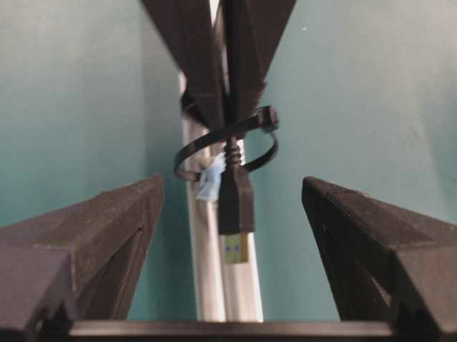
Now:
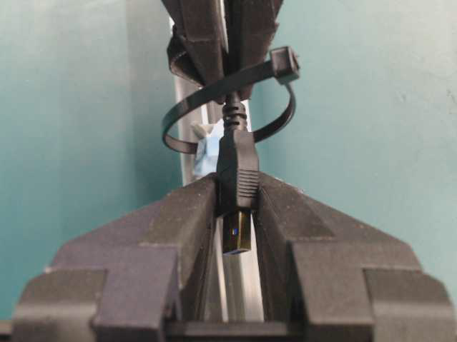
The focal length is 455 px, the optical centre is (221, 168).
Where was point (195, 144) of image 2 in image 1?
[199, 173]
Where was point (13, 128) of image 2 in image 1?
[45, 157]
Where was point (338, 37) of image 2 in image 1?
[319, 82]
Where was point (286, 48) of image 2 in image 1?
[268, 107]
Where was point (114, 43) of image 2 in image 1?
[131, 86]
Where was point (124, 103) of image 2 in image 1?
[139, 137]
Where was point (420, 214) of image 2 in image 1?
hidden
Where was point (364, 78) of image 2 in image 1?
[340, 116]
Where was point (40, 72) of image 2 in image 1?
[68, 110]
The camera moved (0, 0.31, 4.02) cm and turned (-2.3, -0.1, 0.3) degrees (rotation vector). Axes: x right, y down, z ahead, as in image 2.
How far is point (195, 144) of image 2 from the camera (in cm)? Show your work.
Match in image 1: (199, 173)
Lens distortion: small
With the camera's turn undone = (199, 173) rotated by (2.3, 0.1, -0.3) degrees = (200, 155)
Disparity in y = 155 - 144 = 11 px
Pixels from centre = 155 - 168 = -13 px
Depth = (focal length · move down - pixels from centre · move ahead) / disparity = (455 · 0.31 - (-13) · 4.02) / 11 = (141.05 - (-52.26)) / 11 = 193.31 / 11 = 17.6 cm
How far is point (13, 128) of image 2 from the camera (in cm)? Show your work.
Match in image 1: (45, 157)
Lens distortion: small
With the camera's turn undone = (45, 157) rotated by (2.3, 0.1, -0.3) degrees = (46, 140)
Disparity in x = 46 - 13 = 33 px
Pixels from centre = 46 - 221 = -175 px
Depth = (focal length · move right - pixels from centre · move ahead) / disparity = (455 · 0 - (-175) · 4.02) / 33 = (0 - (-703.5)) / 33 = 703.5 / 33 = 21.3 cm
